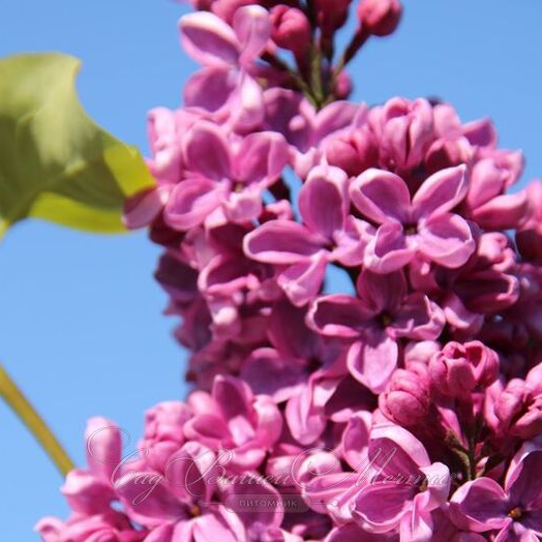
Checking: how far is the magenta flower petal at (282, 242) from my camera right now? Give it in centimetres. Number only. -> 30.2
Give me the depth of the spot at (303, 260). Give it in centimetres. Number only. -> 29.9
Compute the depth of the spot at (192, 486) in camera coordinates. Give it in centimetres. Number only. -> 29.6
The spot at (371, 199) is how far from the camera? Give it in centimetres. Number only. -> 29.6
Estimate the real-world distance between the magenta flower petal at (282, 242) and the spot at (303, 260). Give it in centimetres. Number only. -> 0.5
How far does the camera sit from the spot at (216, 176)? Give it in centimetres. Number only. -> 31.8
